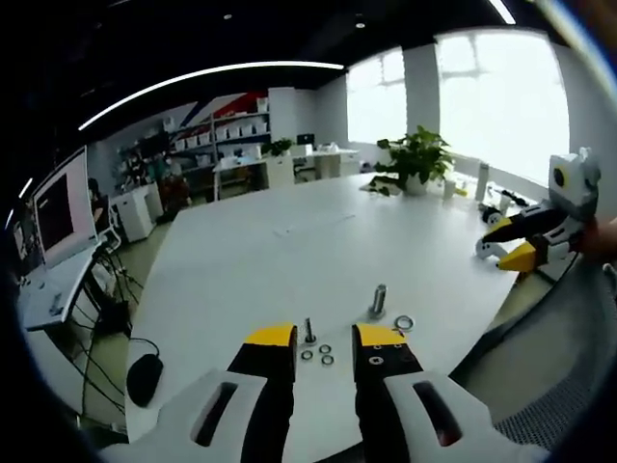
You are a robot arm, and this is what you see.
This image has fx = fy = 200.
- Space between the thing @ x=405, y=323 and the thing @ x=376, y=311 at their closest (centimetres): 2.3
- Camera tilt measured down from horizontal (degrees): 27
